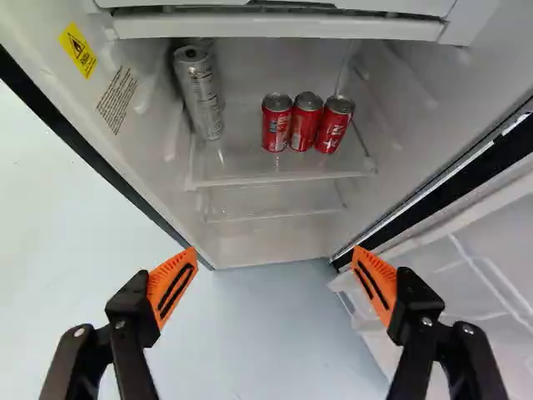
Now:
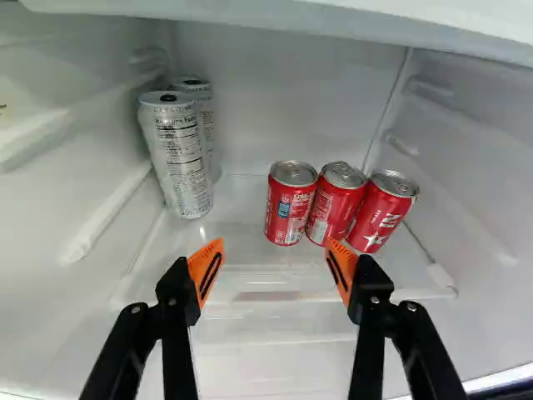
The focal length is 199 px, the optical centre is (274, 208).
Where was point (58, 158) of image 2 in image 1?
[155, 105]
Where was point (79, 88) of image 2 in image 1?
[151, 60]
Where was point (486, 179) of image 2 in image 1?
[395, 98]
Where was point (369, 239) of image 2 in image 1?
[327, 144]
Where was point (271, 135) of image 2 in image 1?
[260, 68]
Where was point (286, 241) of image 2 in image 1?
[276, 149]
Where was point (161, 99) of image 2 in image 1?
[187, 55]
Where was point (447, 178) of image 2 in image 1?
[380, 98]
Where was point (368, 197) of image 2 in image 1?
[324, 116]
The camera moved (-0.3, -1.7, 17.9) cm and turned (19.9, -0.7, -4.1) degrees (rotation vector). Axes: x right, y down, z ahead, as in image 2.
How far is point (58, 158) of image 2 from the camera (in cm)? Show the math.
Same point in image 1: (155, 105)
Lens distortion: too large to triangulate
Depth ≈ 14.0 cm
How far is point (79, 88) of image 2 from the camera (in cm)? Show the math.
Same point in image 1: (151, 60)
Lens distortion: too large to triangulate
Depth ≈ 15.2 cm
